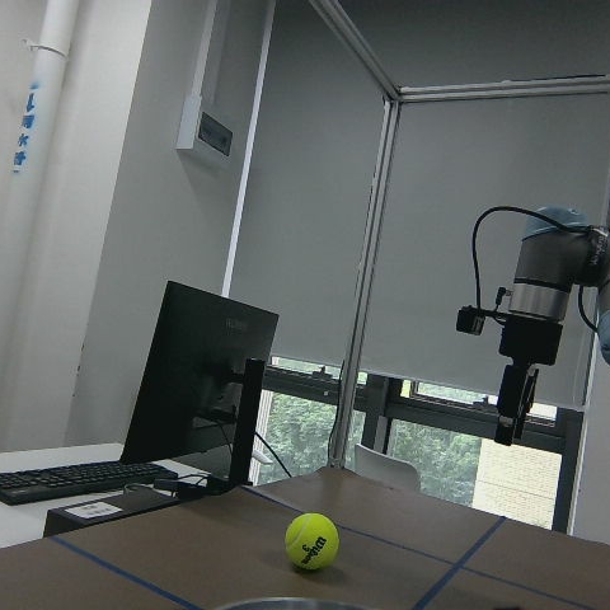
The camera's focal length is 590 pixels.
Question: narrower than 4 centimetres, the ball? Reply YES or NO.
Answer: NO

